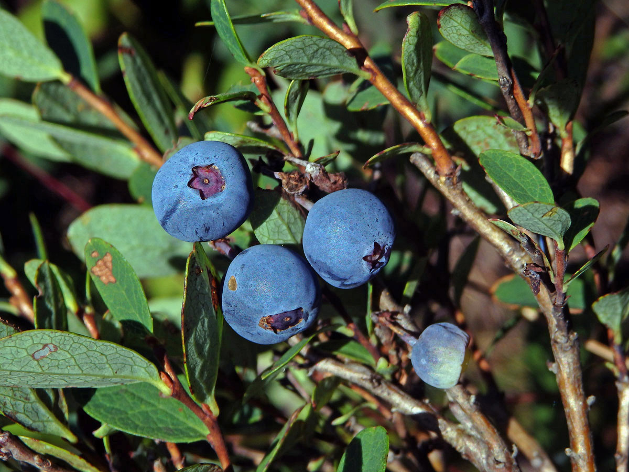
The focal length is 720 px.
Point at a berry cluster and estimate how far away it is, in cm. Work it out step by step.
Position in the image: (280, 271)
Edge pixels: (157, 173), (462, 357)
Span in pixels = sqrt((462 - 157)^2 + (357 - 173)^2) = 356 px
Real span ≈ 3.0 cm
Depth = focal length * real span / span in pixels = 720 * 3.0 / 356 = 6.1 cm
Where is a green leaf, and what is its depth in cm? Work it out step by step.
Position in the image: (201, 326)
Edge pixels: (197, 242), (215, 413)
Span in pixels = sqrt((215 - 197)^2 + (413 - 242)^2) = 172 px
Real span ≈ 1.5 cm
Depth = focal length * real span / span in pixels = 720 * 1.5 / 172 = 6.3 cm
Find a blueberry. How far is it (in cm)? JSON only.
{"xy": [203, 191], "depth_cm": 6.0}
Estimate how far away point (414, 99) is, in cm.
6.6
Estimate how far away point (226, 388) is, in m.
0.079
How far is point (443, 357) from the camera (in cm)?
6.4
